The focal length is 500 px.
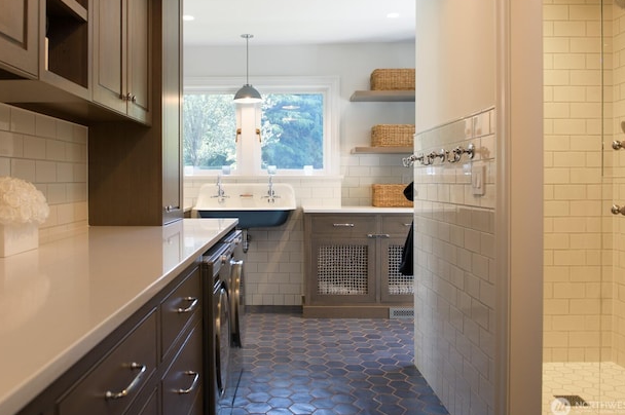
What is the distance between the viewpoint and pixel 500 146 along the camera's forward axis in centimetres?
177

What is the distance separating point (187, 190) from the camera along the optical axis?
4563 mm

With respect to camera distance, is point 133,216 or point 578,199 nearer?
point 133,216

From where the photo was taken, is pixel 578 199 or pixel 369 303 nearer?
pixel 578 199

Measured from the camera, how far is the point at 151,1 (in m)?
2.46

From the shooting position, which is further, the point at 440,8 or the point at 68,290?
the point at 440,8

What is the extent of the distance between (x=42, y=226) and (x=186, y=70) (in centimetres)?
293

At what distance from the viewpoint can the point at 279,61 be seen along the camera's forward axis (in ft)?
15.1

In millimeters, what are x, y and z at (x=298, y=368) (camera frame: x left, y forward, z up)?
(82, 2985, -951)

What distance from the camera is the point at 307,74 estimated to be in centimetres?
461

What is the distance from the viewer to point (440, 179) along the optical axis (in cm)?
243

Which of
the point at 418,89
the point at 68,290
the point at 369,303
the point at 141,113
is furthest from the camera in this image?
the point at 369,303

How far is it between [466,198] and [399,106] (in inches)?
104

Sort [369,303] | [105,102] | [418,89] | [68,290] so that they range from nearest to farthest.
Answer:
1. [68,290]
2. [105,102]
3. [418,89]
4. [369,303]

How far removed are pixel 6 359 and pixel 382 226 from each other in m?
3.55

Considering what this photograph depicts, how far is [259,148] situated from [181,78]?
178 centimetres

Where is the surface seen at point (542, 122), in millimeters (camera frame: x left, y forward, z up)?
(-800, 1744, 295)

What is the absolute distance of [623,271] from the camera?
2282 mm

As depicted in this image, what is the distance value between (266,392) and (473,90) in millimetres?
1787

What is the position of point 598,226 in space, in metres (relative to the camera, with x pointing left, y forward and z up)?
(-1.65, 2.88, -0.11)

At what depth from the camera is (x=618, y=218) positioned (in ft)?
7.17

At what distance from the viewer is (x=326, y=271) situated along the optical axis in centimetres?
413

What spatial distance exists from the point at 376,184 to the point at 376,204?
0.73 feet
